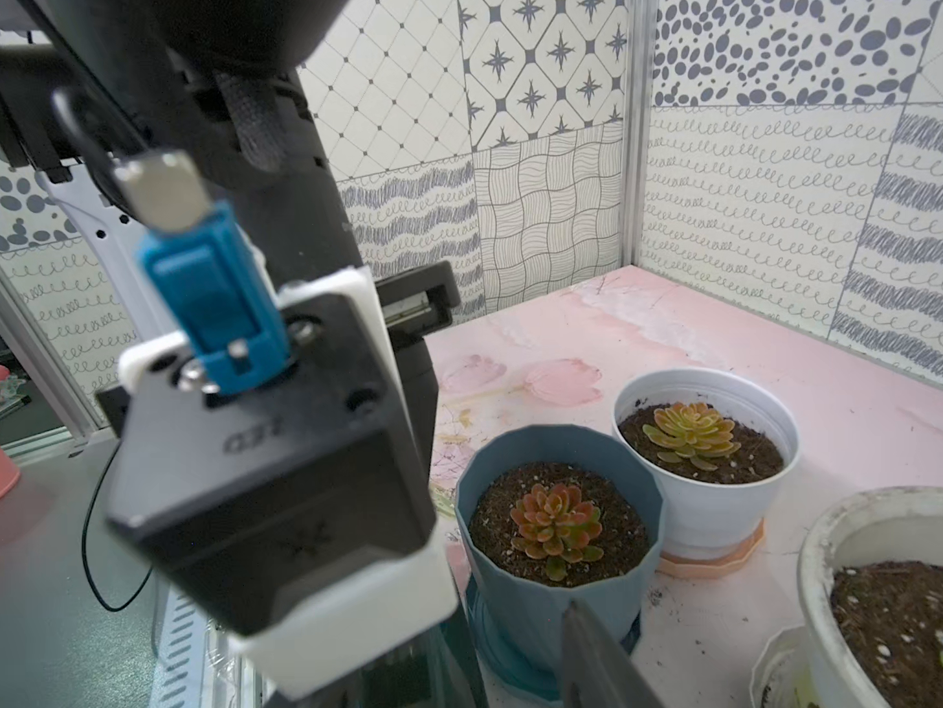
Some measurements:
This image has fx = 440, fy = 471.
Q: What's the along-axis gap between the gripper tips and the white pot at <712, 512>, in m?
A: ~0.171 m
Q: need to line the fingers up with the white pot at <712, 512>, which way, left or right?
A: right
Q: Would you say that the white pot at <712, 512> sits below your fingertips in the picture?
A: no
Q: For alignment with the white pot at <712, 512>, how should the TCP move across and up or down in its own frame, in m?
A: 0.179 m right, then 0.127 m down
